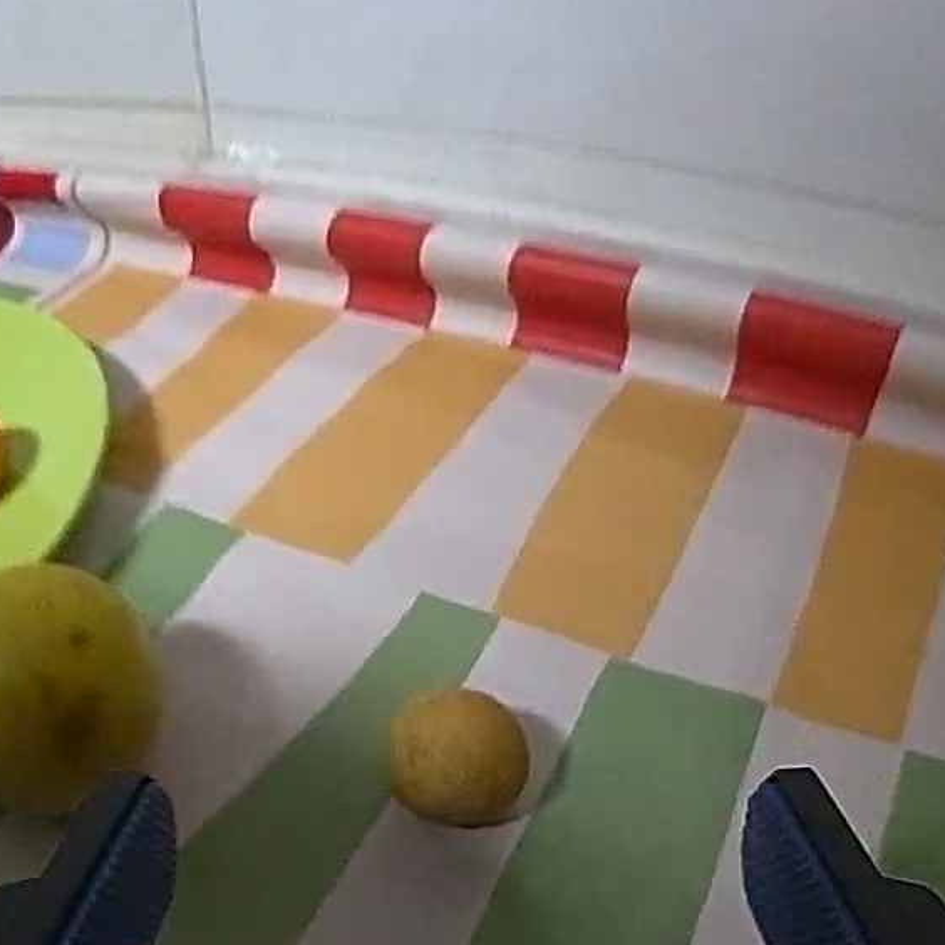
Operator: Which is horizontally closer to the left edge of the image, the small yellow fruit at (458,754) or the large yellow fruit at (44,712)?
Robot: the large yellow fruit
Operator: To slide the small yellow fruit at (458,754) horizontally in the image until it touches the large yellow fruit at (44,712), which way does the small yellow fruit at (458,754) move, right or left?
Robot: left
